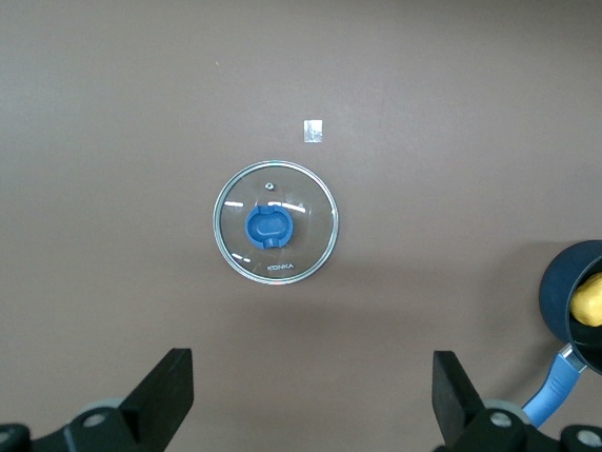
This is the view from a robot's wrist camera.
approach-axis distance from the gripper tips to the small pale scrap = 406 mm
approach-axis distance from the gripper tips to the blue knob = 356 mm
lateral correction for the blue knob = left: 79 mm
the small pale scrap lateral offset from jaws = left: 29 mm
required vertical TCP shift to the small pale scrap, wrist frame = up: 133 mm
